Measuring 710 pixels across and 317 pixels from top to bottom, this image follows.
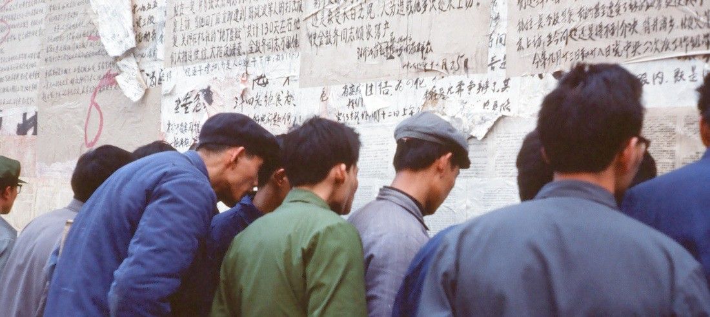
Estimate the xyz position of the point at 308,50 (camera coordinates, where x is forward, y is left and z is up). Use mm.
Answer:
(3883, 231, 538)

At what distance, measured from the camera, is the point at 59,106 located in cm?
523

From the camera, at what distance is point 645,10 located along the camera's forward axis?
2.76 meters

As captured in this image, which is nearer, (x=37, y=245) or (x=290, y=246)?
(x=290, y=246)

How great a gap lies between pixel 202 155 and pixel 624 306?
1.74m

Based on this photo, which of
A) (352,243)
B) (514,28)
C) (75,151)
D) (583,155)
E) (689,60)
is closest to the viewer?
(583,155)

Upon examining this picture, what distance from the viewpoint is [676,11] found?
269 centimetres

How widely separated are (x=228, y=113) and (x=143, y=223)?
1.92 feet

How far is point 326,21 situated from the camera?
3.82 metres

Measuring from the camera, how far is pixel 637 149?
1594 millimetres

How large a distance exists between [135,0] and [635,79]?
388 cm

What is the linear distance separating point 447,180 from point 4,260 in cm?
226

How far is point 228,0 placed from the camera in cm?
433

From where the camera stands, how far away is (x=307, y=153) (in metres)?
2.46

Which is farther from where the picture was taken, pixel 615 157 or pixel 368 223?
pixel 368 223

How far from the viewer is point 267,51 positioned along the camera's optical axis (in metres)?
4.09

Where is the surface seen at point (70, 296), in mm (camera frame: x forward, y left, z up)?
(2514, 920, -445)

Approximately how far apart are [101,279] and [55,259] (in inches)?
17.0

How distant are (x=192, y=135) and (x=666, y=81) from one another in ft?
8.60

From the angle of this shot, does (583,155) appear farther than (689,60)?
No

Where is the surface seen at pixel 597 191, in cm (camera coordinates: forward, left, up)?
(153, -48, -6)

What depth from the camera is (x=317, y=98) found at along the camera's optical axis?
12.6ft

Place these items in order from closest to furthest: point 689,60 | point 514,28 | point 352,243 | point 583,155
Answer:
point 583,155, point 352,243, point 689,60, point 514,28
